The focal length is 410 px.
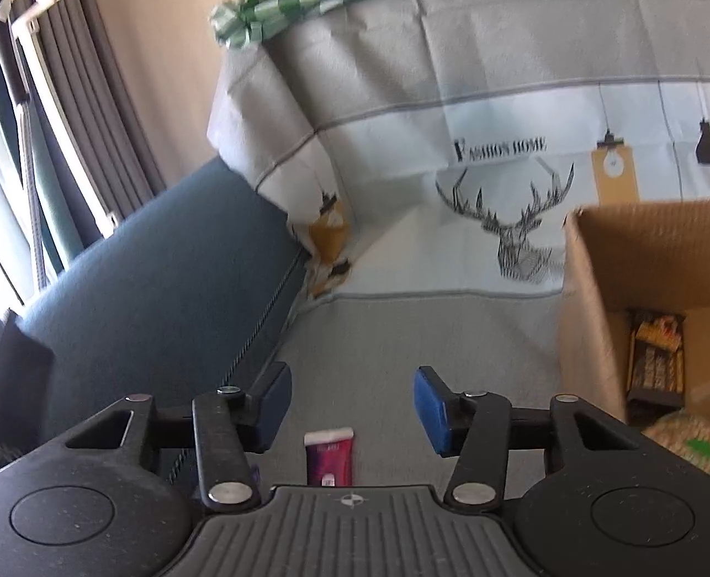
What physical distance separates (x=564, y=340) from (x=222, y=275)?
30.5 cm

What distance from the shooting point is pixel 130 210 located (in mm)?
812

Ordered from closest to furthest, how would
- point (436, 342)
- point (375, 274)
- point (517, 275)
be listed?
point (436, 342) → point (517, 275) → point (375, 274)

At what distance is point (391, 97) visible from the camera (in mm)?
493

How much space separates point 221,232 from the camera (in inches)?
15.64

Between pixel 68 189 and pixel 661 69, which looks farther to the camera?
pixel 68 189

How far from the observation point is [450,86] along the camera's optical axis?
1.583 feet

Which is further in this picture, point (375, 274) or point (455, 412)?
point (375, 274)

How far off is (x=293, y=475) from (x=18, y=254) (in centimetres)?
93.0

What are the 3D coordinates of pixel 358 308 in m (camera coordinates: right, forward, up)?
(0.003, 0.441, -0.022)

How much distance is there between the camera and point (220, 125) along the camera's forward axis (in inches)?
20.16

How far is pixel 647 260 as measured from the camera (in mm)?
266

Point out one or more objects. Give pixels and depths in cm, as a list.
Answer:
- magenta packet [330,459]: 30.0 cm

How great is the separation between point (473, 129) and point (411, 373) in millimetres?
333

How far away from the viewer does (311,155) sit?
0.49 m

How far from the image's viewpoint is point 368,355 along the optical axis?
38.3cm

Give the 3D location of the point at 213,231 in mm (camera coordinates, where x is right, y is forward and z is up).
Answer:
(-140, 391, 56)

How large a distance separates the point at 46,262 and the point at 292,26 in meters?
0.67
